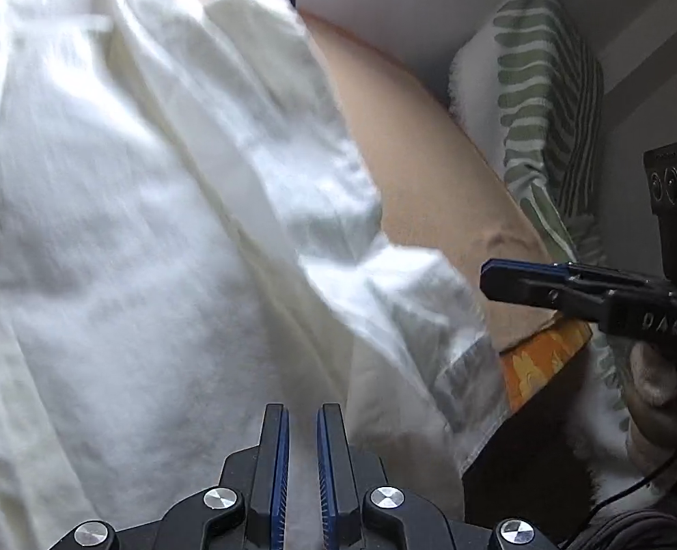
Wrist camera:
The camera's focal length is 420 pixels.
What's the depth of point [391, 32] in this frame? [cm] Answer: 70.4 centimeters
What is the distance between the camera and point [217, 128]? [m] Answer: 0.194 meters
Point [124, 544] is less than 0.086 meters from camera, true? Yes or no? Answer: yes
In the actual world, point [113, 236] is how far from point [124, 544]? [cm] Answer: 11.0 centimeters
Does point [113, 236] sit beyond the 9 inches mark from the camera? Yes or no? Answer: no
